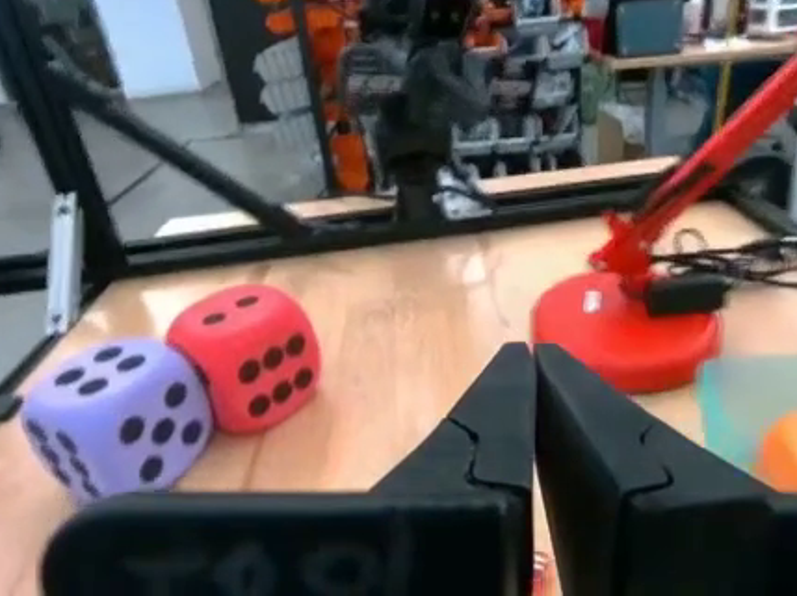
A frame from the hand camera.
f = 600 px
If this image were projected onto a see-through screen, is the red desk lamp on the right or left for viewers on the projector's side?
right
Panning which way, right or left, would be a mistake if you want the red desk lamp centred in the shot?
left
If this photo were printed as a transparency, would the purple die near (117, 418) appear on the left or right when viewed face-down?
right
The red die near (240, 333) is not as close as the purple die near (117, 418) to which side edge of the photo, right or left?
left
If an object at the centre and the red die near (240, 333) were listed from right to left, would the red die near (240, 333) be listed before or after the centre object?
after
